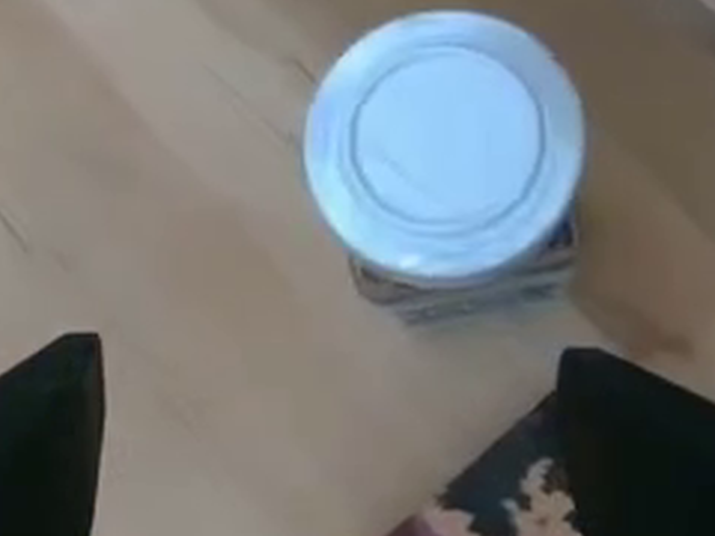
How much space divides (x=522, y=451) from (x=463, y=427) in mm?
17

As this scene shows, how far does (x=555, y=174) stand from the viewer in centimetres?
15.2

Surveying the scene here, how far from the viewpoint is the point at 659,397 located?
0.095 metres

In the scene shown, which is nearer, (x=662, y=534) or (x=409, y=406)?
(x=662, y=534)

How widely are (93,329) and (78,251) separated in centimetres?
2.3

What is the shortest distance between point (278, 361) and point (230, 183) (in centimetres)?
5.2

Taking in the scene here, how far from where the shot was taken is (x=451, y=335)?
0.257 metres

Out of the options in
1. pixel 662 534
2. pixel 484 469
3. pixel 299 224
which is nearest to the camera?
pixel 662 534

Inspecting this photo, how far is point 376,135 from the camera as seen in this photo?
0.157m

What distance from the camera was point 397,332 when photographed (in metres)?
0.259

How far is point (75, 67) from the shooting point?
0.284 m

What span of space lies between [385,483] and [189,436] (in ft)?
0.180

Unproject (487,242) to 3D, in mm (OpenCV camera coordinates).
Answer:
(19, -4, 152)

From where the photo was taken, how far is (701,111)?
255 millimetres

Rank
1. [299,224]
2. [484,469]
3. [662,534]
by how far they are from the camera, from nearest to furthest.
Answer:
[662,534] < [484,469] < [299,224]

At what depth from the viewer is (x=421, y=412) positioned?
255 millimetres

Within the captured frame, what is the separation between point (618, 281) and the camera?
0.252 metres

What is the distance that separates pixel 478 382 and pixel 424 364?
14 mm

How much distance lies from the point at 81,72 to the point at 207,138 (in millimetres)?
47

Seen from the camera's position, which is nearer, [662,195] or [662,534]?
[662,534]

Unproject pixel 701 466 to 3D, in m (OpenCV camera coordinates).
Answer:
(0.027, 0.016, 0.083)

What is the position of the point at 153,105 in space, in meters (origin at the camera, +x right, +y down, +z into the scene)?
(-0.061, -0.048, 0.279)
